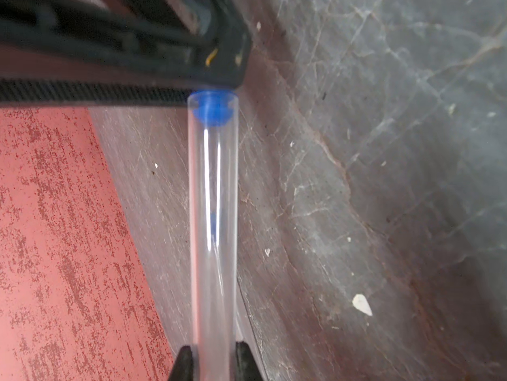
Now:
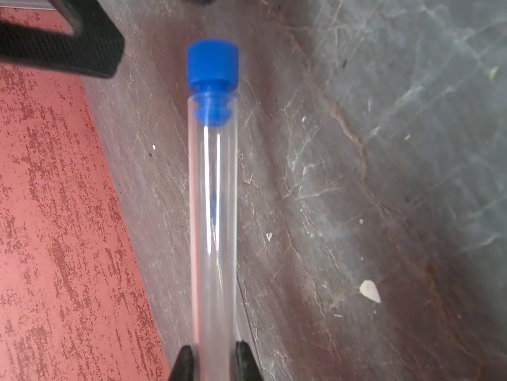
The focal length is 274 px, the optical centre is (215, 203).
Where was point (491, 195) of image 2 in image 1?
[460, 217]
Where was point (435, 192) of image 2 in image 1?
[412, 214]
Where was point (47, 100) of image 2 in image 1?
[53, 121]
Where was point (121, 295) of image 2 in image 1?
[131, 308]
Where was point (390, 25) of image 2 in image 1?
[361, 64]
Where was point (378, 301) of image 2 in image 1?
[369, 314]
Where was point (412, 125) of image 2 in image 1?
[386, 153]
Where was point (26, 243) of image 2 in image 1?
[37, 262]
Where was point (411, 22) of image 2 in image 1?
[379, 62]
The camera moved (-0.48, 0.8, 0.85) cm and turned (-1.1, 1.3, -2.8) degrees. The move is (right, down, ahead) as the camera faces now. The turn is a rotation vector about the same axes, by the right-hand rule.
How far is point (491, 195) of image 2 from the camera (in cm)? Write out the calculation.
Match in image 1: (460, 217)
Lens distortion: small
Without the rotation = (460, 217) rotated by (1.1, -1.3, 2.8) degrees = (448, 223)
Disparity in x = 448 - 491 = -43 px
Pixels from centre = 448 - 215 = 233 px
Depth = (focal length * move right - pixels from centre * move ahead) / disparity = (274 * (-0.48) - 233 * 0.85) / (-43) = (-131.52 - 198.05) / (-43) = -329.57 / (-43) = 7.7 cm
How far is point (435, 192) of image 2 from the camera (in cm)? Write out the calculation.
Match in image 1: (412, 214)
Lens distortion: small
Without the rotation = (412, 214) rotated by (1.1, -1.3, 2.8) degrees = (402, 218)
Disparity in x = 402 - 435 = -33 px
Pixels from centre = 402 - 215 = 187 px
Depth = (focal length * move right - pixels from centre * move ahead) / disparity = (274 * (-0.48) - 187 * 0.85) / (-33) = (-131.52 - 158.95) / (-33) = -290.47 / (-33) = 8.8 cm
